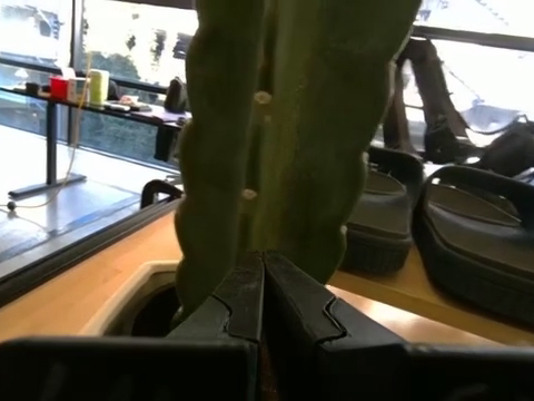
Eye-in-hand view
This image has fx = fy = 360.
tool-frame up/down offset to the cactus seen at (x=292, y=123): 41 millimeters up
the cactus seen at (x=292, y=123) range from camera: 113 millimeters
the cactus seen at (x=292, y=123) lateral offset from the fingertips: 13 millimeters right
